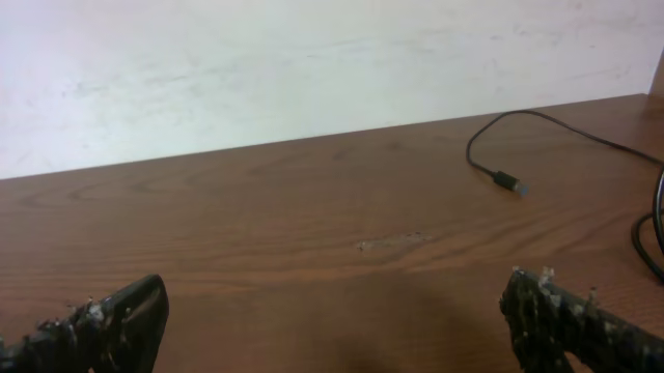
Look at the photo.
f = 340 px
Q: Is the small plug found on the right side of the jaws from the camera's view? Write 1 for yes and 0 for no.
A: 1
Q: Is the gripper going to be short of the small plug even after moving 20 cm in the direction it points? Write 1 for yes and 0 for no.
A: 1
